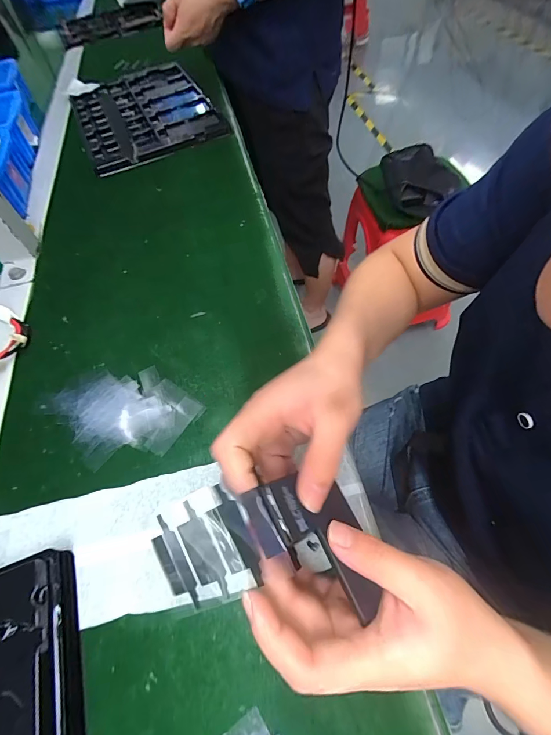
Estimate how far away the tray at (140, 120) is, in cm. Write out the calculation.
Edges: (84, 147), (210, 101)
Actual size ≈ 23.9 cm
Size in pixels = sqrt((210 - 84)^2 + (147 - 101)^2) = 134 px
Focal length ≈ 340 px
Distance from the camera = focal length * actual size / size in pixels = 340 * 23.9 / 134 = 60.6 cm
